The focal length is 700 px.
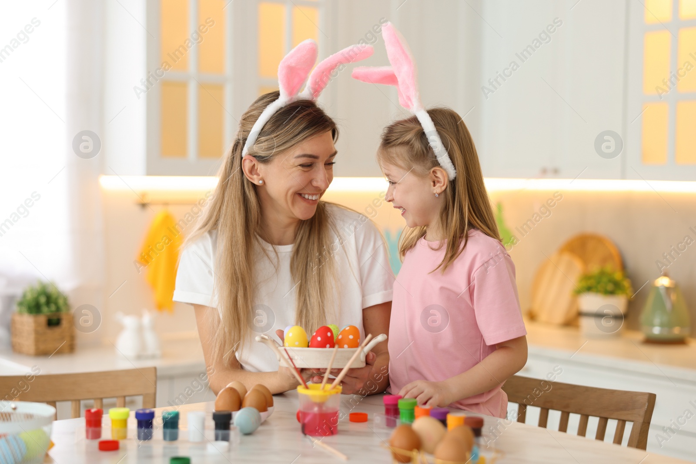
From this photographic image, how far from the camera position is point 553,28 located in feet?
10.00

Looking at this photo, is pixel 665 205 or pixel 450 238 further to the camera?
pixel 665 205

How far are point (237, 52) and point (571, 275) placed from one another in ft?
5.80

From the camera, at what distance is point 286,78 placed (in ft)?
5.46

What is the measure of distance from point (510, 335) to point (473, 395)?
0.47 ft

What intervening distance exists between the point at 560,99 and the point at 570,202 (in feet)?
1.75

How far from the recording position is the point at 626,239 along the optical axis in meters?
3.10

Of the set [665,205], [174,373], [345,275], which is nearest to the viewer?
[345,275]

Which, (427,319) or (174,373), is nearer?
(427,319)

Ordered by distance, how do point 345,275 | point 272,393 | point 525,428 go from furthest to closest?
point 345,275 → point 272,393 → point 525,428

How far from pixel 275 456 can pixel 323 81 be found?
3.15ft

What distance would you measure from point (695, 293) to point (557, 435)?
1.96 metres

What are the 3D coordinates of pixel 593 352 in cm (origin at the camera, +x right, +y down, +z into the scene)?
(94, 46, 267)

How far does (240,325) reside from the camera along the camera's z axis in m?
1.62

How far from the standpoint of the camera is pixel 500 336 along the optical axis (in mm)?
1435

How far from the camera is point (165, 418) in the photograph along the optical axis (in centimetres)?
115

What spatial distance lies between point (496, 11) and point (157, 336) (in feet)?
7.02

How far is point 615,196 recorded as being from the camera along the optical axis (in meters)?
3.13

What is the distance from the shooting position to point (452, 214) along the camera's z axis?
5.32ft

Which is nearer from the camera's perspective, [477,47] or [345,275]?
[345,275]

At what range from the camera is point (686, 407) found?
234cm

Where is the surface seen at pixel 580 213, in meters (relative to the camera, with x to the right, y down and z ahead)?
(1.09, -0.09, 3.28)

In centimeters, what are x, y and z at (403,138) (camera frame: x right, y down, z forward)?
(13, -22, 166)
